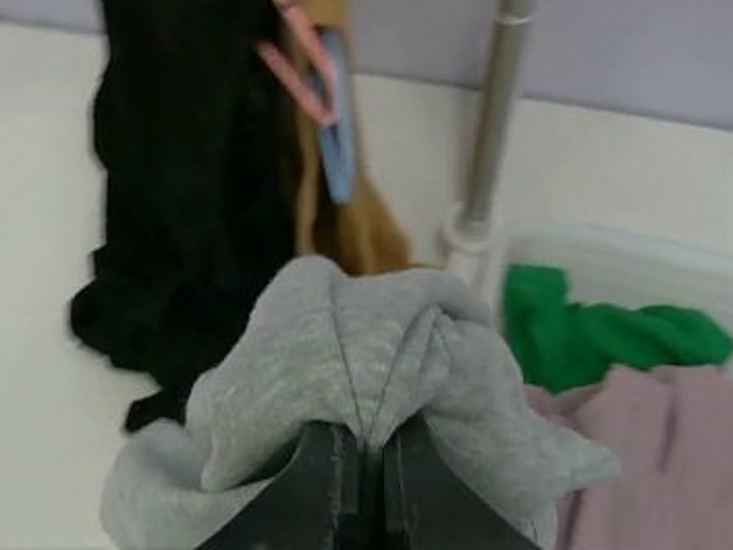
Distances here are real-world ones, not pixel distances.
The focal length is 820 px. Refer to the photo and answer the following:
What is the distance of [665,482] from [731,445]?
5.5 cm

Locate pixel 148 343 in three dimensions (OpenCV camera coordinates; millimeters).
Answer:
(-156, 49, 584)

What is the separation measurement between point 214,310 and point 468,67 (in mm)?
374

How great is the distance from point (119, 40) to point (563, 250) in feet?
1.186

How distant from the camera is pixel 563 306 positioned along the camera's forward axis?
0.611m

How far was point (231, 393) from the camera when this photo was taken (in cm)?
13.3

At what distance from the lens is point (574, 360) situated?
60.5 centimetres

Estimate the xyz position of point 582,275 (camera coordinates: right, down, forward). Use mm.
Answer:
(165, 0, 621)

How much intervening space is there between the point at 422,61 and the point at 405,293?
70.2 centimetres

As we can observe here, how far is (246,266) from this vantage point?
0.563 metres

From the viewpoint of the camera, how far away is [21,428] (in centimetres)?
61.4

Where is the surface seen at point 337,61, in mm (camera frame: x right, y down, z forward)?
(-13, -93, 360)

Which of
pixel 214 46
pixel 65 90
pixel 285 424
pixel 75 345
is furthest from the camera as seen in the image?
pixel 65 90

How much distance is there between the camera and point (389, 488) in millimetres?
100

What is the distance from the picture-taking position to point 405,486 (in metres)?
0.099

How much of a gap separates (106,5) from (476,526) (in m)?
0.566

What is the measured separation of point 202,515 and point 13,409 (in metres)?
0.552

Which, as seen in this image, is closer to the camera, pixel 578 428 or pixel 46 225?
pixel 578 428

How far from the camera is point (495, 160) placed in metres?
0.614

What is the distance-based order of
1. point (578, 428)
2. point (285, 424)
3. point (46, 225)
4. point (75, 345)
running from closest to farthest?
point (285, 424)
point (578, 428)
point (75, 345)
point (46, 225)

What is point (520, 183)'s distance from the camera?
76.4 cm

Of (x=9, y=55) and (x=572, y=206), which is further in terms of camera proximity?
(x=9, y=55)

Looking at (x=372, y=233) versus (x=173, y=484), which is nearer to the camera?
(x=173, y=484)
